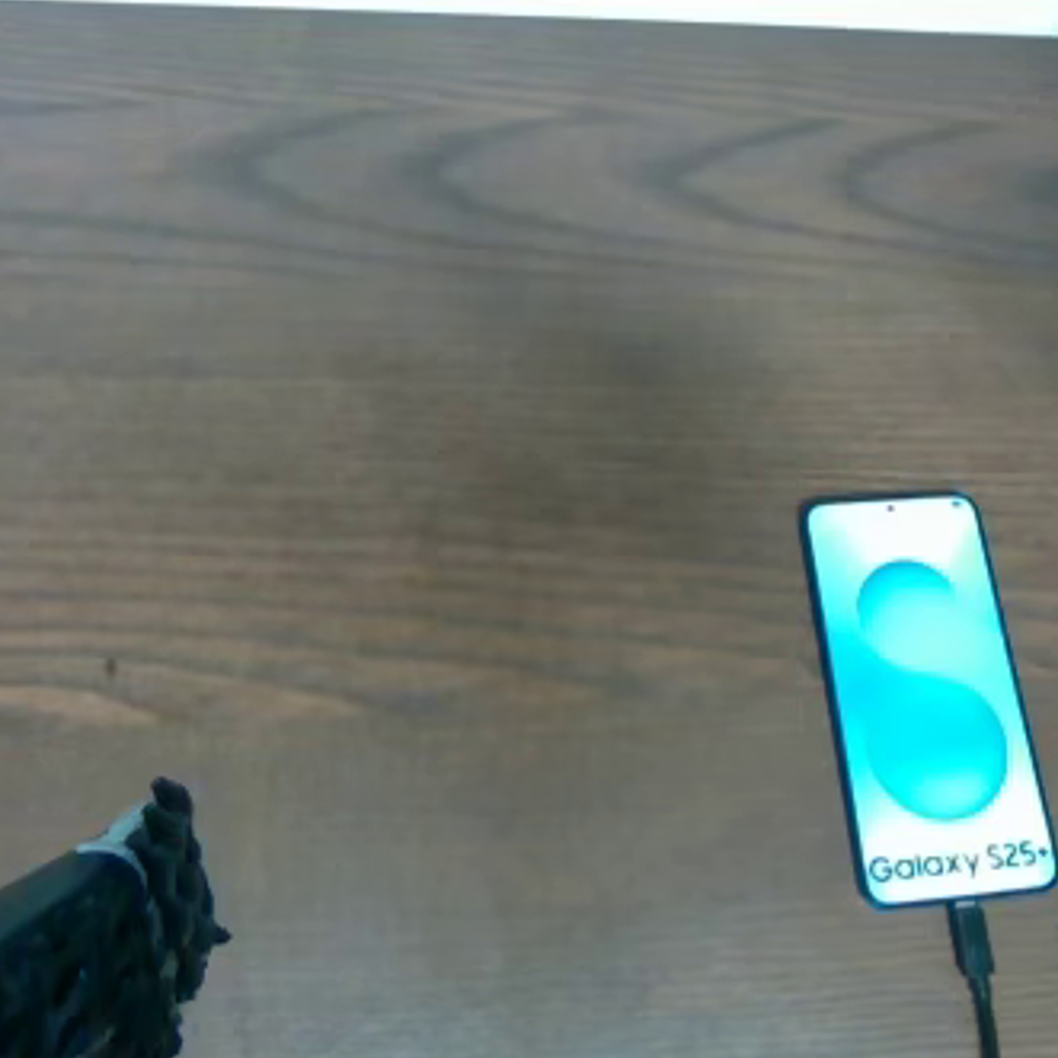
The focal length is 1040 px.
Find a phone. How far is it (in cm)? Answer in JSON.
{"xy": [950, 832], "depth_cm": 37.8}
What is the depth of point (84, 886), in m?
0.081
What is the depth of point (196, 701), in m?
0.373
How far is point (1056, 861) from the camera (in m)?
0.378
